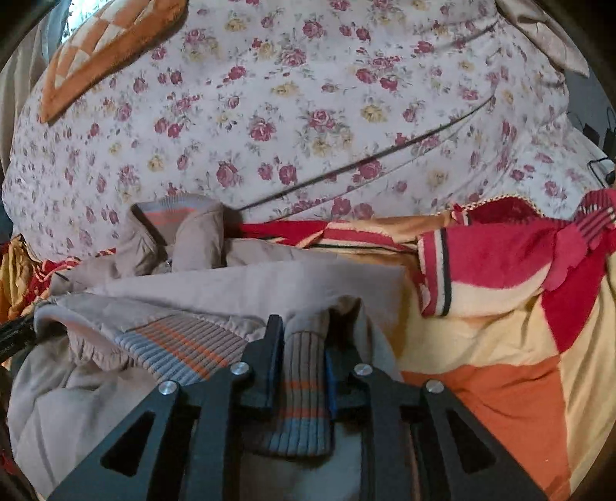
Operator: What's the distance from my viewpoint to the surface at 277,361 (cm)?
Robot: The camera is 9.1 centimetres from the surface at 277,361.
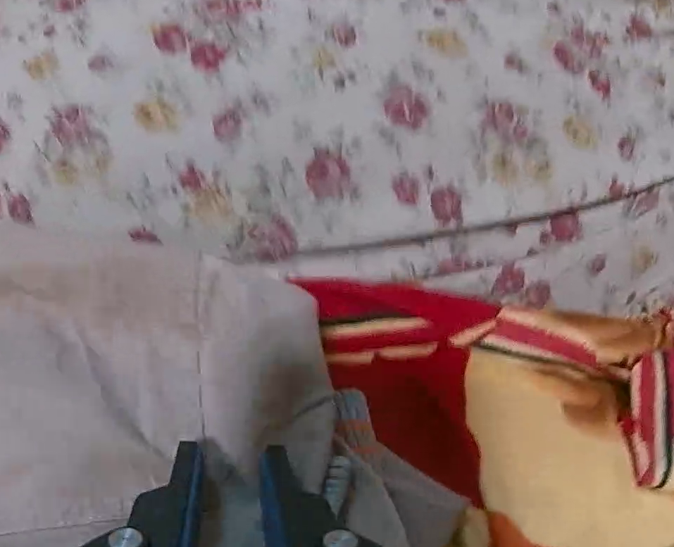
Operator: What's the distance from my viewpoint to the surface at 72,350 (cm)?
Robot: The camera is 12.1 centimetres from the surface at 72,350.
